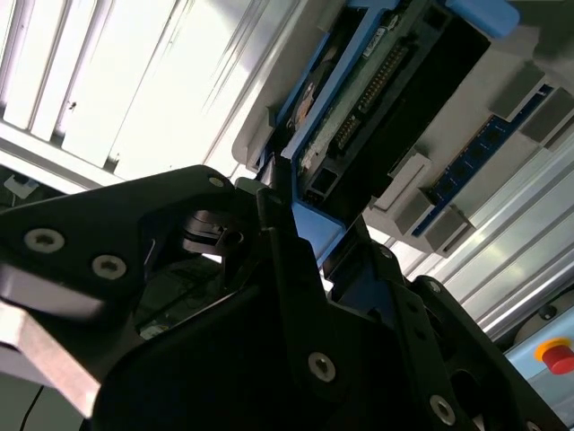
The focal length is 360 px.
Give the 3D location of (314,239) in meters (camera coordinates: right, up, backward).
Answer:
(0.010, -0.009, -0.128)

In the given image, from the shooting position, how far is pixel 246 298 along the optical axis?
84mm

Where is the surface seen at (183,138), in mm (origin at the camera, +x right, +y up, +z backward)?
(-77, 55, -266)

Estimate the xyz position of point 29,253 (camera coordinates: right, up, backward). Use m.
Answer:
(-0.046, -0.007, -0.063)

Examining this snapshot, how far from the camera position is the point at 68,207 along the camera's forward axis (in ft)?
0.252

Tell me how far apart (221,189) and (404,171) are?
199mm

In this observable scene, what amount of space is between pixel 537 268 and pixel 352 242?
0.323 m

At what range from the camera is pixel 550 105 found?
25.1 cm

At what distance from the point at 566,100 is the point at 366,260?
22.8 centimetres

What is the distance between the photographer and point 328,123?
0.130 meters

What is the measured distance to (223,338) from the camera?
73mm

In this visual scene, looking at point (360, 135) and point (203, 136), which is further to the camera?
point (203, 136)

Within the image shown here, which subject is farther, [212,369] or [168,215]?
[168,215]

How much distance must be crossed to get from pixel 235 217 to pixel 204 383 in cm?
5.4

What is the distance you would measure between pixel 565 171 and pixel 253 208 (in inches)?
12.11

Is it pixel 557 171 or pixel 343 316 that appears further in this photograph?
pixel 557 171

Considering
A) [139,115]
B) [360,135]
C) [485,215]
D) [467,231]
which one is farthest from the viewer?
[485,215]

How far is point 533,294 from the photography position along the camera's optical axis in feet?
1.227

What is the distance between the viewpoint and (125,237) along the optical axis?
3.01 inches

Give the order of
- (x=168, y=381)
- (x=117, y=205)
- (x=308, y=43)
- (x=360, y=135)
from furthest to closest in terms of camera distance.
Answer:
(x=308, y=43), (x=360, y=135), (x=117, y=205), (x=168, y=381)

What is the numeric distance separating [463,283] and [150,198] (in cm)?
35.3

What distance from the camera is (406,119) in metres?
0.109

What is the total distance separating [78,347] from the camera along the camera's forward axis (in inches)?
2.46
